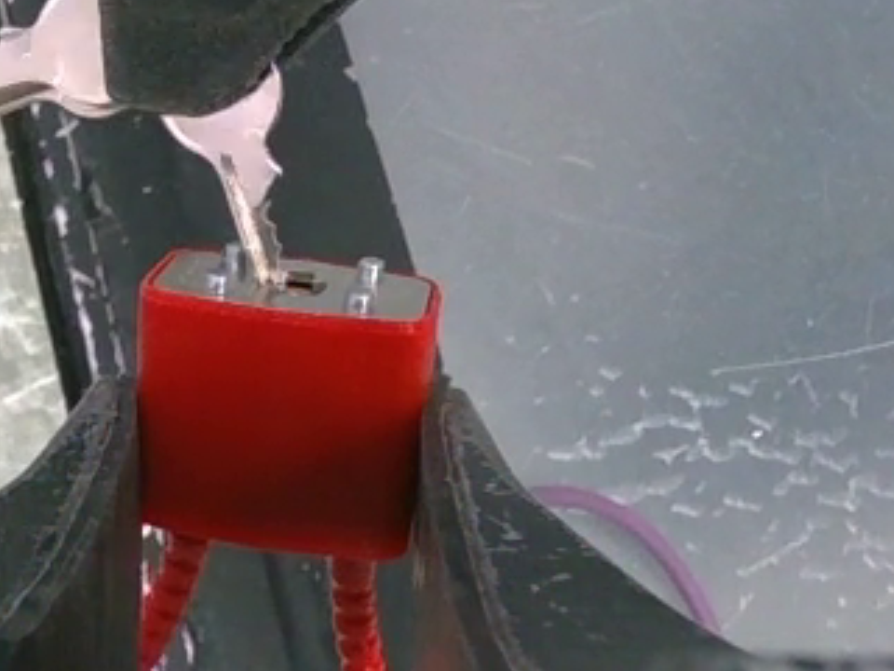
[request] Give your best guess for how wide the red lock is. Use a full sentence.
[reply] Measured across, the red lock comes to 3.2 cm.
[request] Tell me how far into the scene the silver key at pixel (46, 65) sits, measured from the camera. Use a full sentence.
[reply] The range from the camera to the silver key at pixel (46, 65) is 14.4 cm.
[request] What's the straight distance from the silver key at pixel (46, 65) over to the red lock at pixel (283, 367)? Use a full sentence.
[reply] In the real scene, the silver key at pixel (46, 65) and the red lock at pixel (283, 367) are separated by 4.7 cm, point to point.
